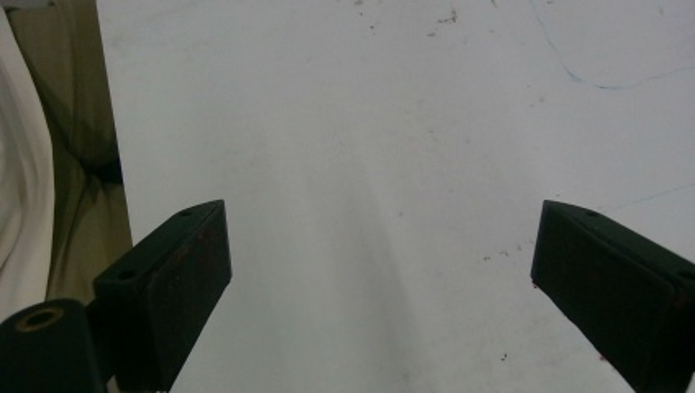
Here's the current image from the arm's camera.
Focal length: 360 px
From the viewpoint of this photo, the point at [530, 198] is 9 in away.
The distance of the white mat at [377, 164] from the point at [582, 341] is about 6 in.
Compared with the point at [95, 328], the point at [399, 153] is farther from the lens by 7 in.
